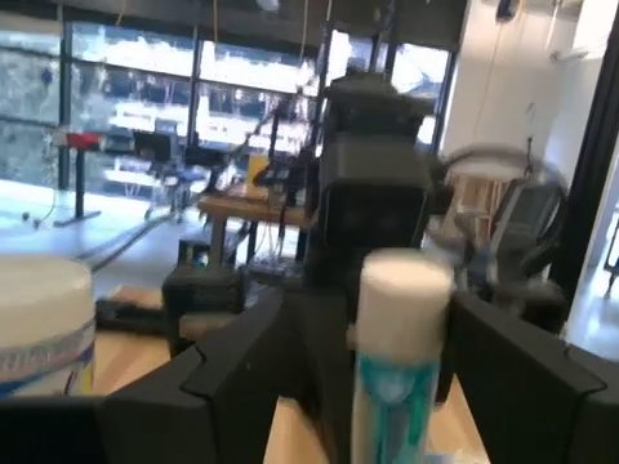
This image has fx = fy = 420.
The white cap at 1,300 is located 253 millimetres from the end effector's fingertips.
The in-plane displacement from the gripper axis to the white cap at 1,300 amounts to 211 millimetres left and 67 millimetres down.
